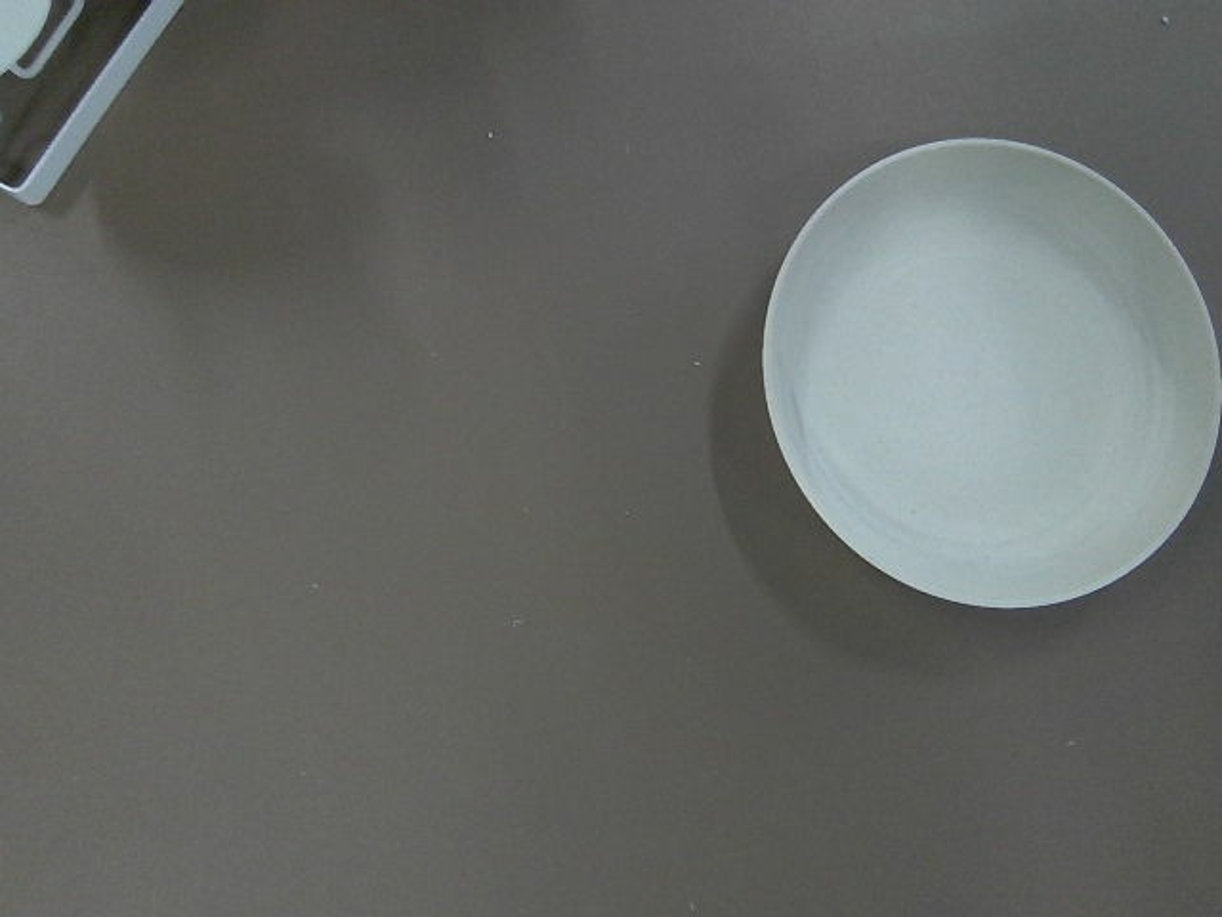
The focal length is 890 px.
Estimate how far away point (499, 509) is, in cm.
36.7
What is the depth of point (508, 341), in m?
0.375
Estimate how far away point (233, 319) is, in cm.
36.3
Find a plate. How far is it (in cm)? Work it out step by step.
Location: (993, 373)
Endpoints: (822, 204), (1162, 545)
Apparent size = sqrt((1162 - 822)^2 + (545 - 204)^2) = 482 px
Physical size: about 20.5 cm
Depth = focal length * physical size / apparent size = 890 * 20.5 / 482 = 37.9 cm
